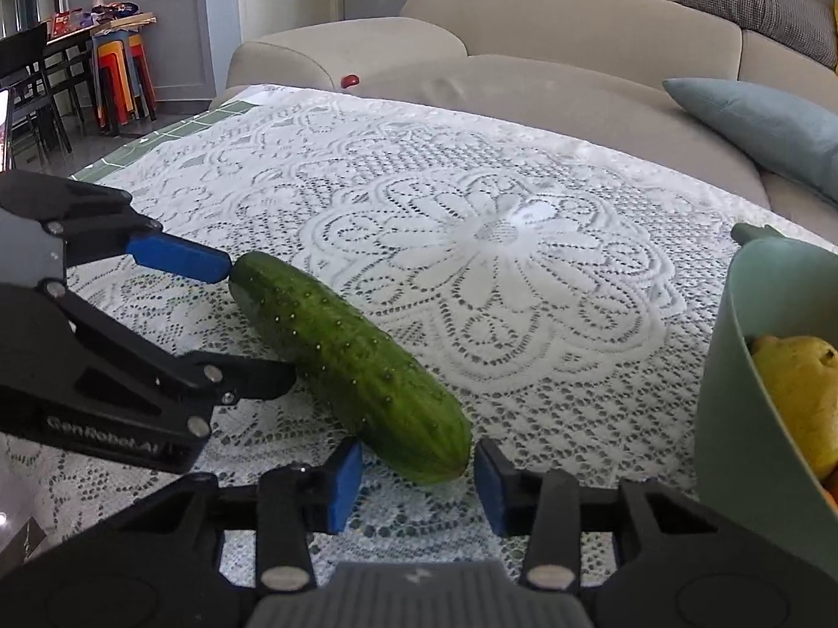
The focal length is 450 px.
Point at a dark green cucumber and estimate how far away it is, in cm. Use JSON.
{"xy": [380, 393], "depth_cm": 14.0}
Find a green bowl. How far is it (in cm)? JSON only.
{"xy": [786, 287], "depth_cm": 16.6}
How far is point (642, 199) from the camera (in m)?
0.366
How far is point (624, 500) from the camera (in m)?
0.079
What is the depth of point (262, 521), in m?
0.072
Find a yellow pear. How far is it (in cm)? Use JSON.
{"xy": [806, 376], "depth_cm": 12.1}
